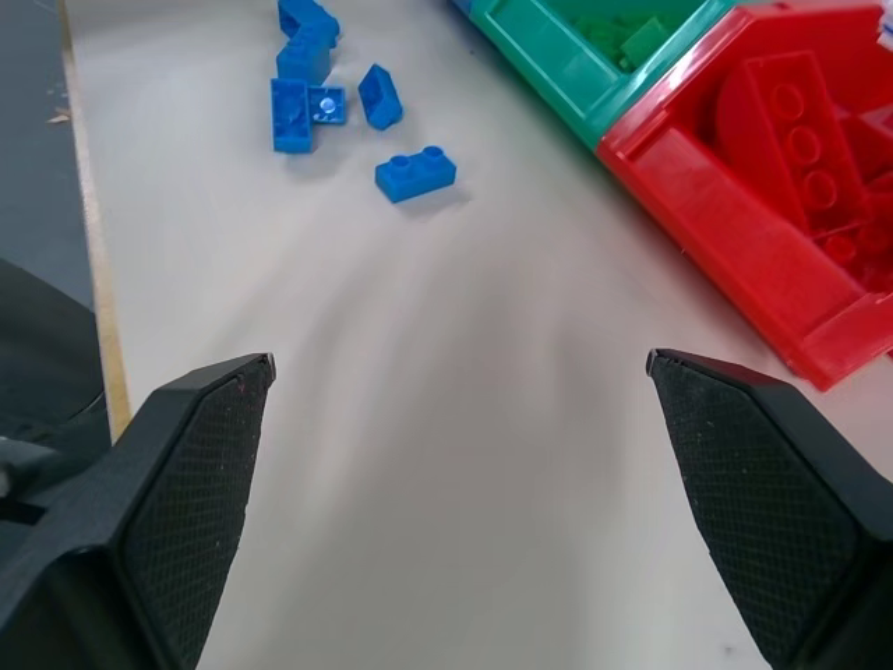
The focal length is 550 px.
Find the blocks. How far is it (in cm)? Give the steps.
Position in the image: (417, 173)
Opposite edges: (378, 186), (450, 161)
Apparent span = √((450 - 378)² + (186 - 161)²) = 76 px
True span ≈ 3.3 cm
Depth = focal length · true span / apparent span = 550 · 3.3 / 76 = 23.9 cm
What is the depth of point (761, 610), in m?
0.07
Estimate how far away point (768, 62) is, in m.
0.20
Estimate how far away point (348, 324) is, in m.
0.19
